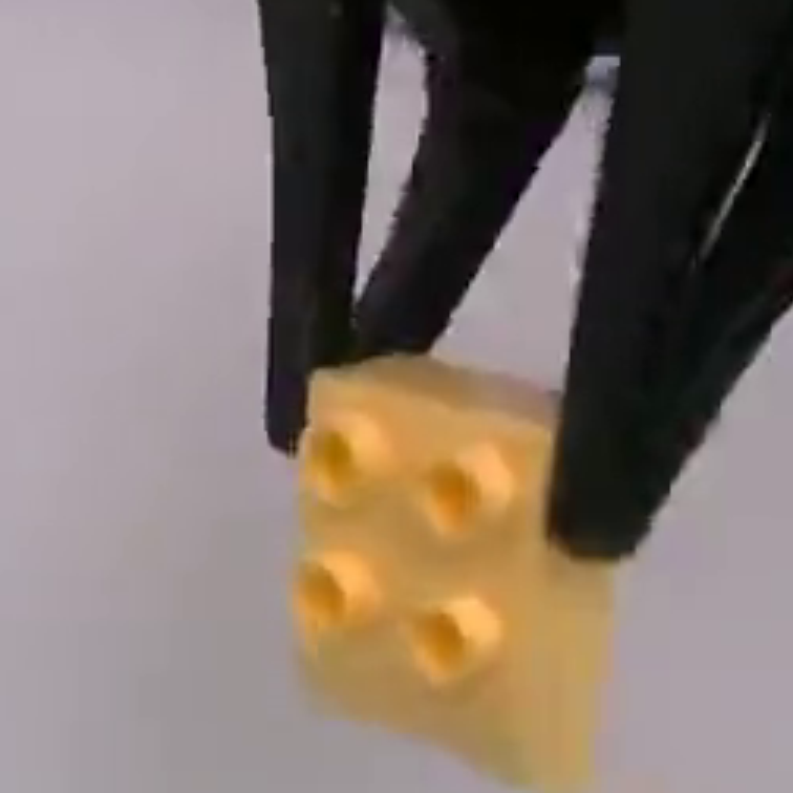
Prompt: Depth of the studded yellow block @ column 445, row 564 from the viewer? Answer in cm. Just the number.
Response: 13.1

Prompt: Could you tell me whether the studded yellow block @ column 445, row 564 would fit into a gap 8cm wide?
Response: yep

